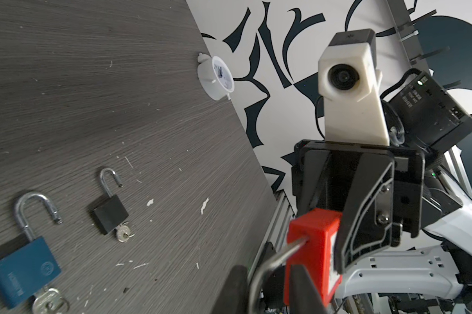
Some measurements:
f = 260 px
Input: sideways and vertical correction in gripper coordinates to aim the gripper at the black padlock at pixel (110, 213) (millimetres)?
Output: 167 millimetres left and 113 millimetres down
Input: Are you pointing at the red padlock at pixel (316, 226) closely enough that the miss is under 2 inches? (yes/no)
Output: yes
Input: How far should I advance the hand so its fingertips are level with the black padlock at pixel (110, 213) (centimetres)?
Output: 15.8 centimetres
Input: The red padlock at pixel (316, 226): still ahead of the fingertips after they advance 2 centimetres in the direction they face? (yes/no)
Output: yes
